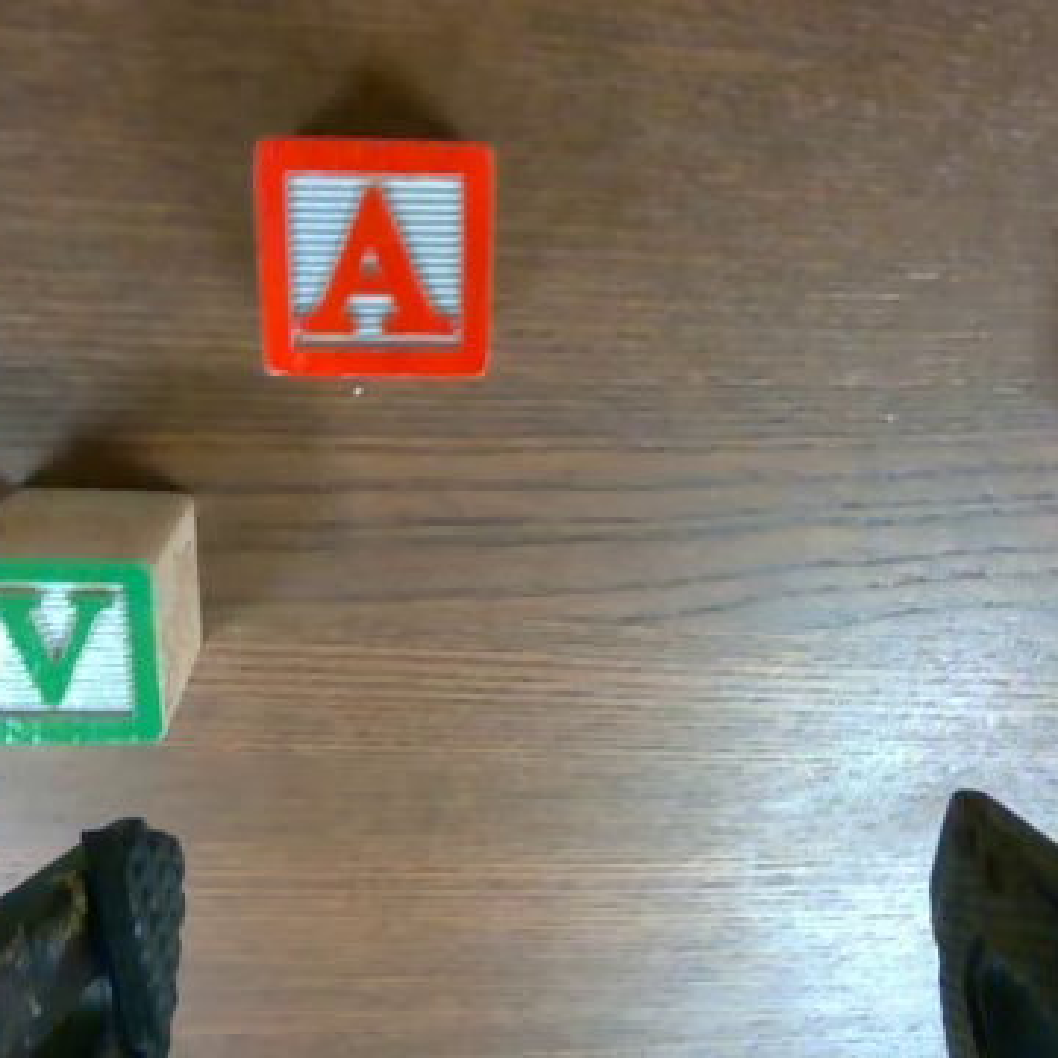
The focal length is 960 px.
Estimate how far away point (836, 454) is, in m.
0.174
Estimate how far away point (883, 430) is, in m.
0.173
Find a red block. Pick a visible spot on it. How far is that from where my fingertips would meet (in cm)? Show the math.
Where the fingertips would meet: pixel (515, 868), depth ≈ 9.5 cm
Red block: pixel (377, 207), depth ≈ 12.1 cm
Ahead = object depth − fingertip depth = 12.1 − 9.5 = 2.6 cm
Right of the fingertips ≈ -1.8 cm
Down from the fingertips ≈ -7.5 cm
Total distance = √(ahead² + right² + down²) = √(2.6² + (-1.8)² + (-7.5)²) = 8.1 cm
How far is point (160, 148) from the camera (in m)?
0.143
